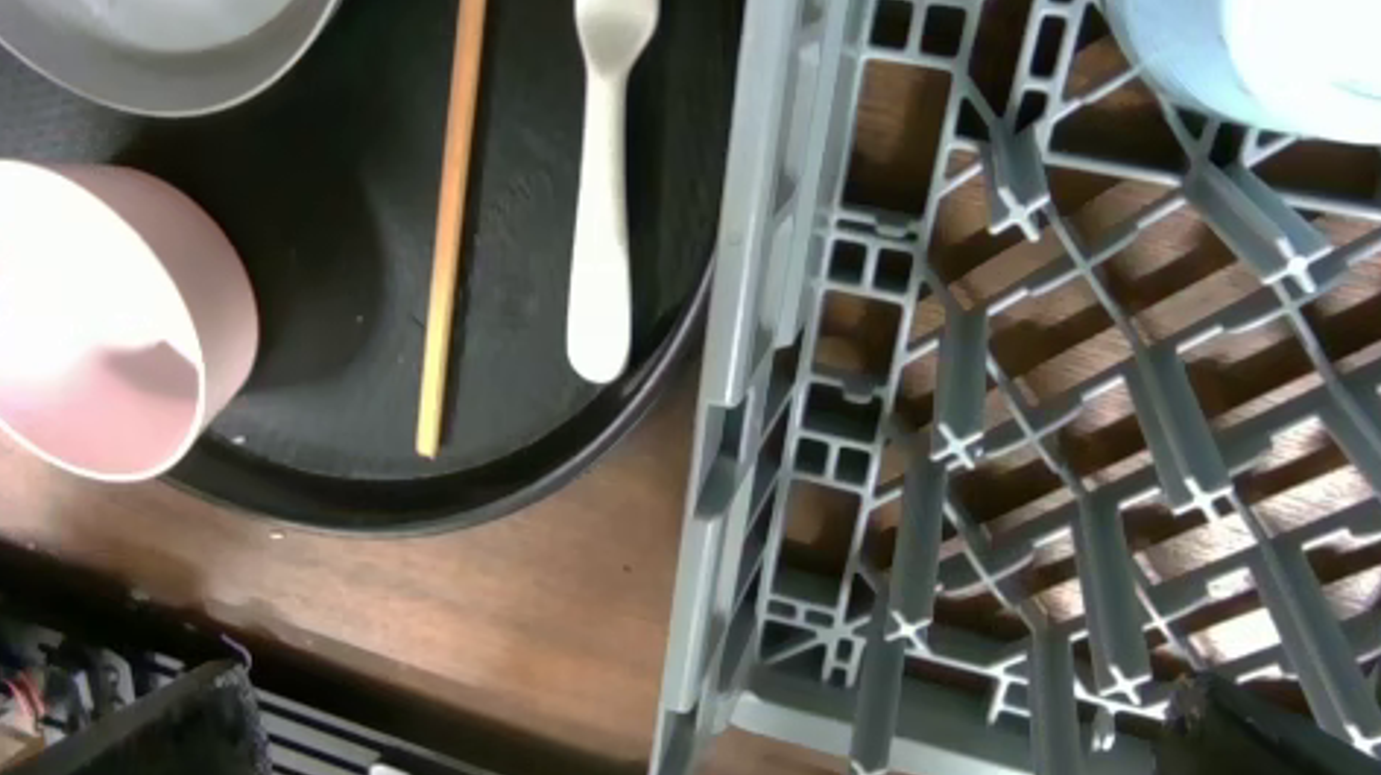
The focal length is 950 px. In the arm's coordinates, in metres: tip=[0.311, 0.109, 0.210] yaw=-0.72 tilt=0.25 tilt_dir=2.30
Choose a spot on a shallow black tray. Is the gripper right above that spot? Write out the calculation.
Shallow black tray: pixel (302, 168)
Where the gripper would land: (883, 232)
Error right in the picture: about -0.204 m
Error up in the picture: about 0.006 m
Picture right, in the arm's axes = (cos(yaw), sin(yaw)) = (cos(-0.72), sin(-0.72)) = (0.752, -0.659)
Picture up, in the arm's axes = (-sin(yaw), cos(yaw)) = (0.659, 0.752)
Move = error right * picture right + error up * picture up = -0.204 * (0.752, -0.659) + 0.006 * (0.659, 0.752) = (-0.149, 0.139) m
Goal = tip + move = (0.311, 0.109) + (-0.149, 0.139) = (0.162, 0.248) m
Length of the move = sqrt((-0.149)^2 + 0.139^2) = 0.204 m
Lined up (within 0.02 m)? 0.204 >= 0.02, so no
